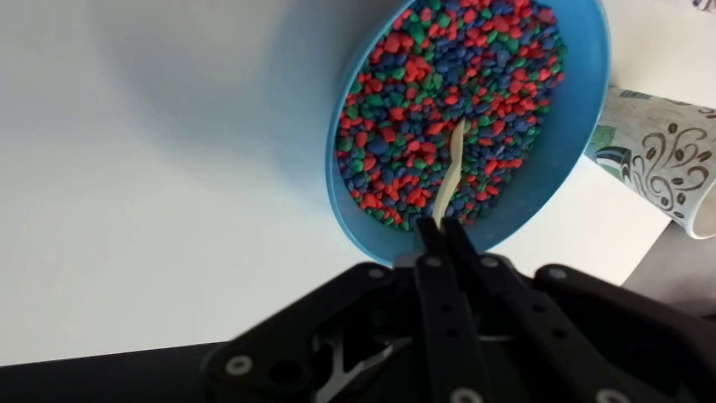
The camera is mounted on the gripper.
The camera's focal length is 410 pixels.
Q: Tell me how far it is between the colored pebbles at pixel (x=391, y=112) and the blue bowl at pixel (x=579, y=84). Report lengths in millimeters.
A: 118
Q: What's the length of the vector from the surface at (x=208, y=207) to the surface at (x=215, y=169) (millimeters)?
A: 25
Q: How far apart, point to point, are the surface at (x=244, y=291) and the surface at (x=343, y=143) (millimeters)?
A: 141
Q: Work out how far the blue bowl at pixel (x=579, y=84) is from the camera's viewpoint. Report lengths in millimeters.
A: 246
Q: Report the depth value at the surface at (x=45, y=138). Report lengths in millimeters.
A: 192
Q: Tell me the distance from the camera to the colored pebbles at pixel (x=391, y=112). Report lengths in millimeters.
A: 225
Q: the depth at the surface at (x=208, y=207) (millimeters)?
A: 246
